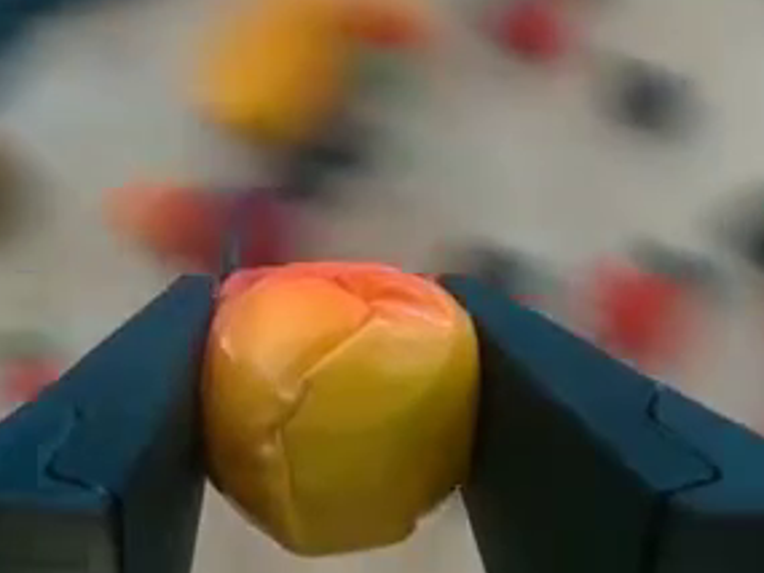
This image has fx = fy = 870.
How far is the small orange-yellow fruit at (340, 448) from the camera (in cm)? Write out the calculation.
True span ≈ 2.8 cm
Edges: (340, 263), (340, 552)
Span in pixels = 552 - 263 = 289 px
Depth = focal length * true span / span in pixels = 870 * 2.8 / 289 = 8.4 cm
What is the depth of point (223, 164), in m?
0.398
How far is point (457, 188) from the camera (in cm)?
32.0
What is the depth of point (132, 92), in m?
0.496
